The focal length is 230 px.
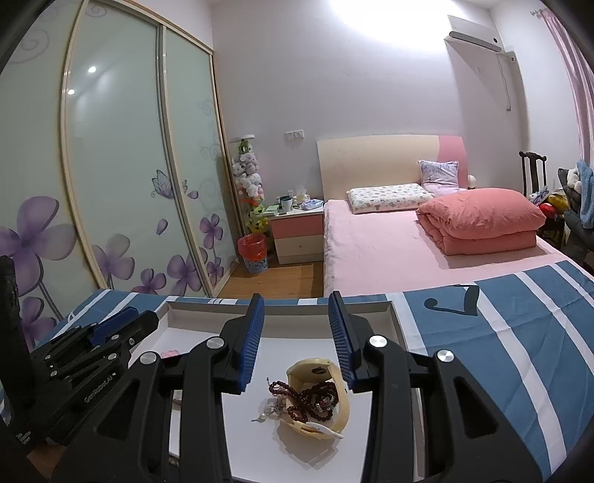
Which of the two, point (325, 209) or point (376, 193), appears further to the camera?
point (325, 209)

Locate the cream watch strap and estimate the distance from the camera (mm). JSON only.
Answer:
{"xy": [343, 402], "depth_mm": 145}

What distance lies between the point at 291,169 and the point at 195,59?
1.453m

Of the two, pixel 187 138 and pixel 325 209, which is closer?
pixel 187 138

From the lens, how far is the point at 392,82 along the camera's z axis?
1.639 metres

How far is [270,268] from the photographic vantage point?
2.029 m

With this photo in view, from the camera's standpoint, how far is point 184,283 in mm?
1392

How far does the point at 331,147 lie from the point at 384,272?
1389 mm

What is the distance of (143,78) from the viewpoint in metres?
0.921

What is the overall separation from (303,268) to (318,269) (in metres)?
0.132

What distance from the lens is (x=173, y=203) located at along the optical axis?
134.6cm

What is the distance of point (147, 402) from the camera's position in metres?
0.044

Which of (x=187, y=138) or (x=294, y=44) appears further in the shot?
(x=294, y=44)

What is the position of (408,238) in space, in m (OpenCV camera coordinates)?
(0.612, -0.014, 1.160)

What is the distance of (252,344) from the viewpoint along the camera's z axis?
0.288ft

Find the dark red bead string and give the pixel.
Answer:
(312,399)

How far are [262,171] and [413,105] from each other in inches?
63.72

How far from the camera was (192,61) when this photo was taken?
1.380 meters

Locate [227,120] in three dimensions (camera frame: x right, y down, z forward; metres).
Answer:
(-0.695, -1.197, 1.979)
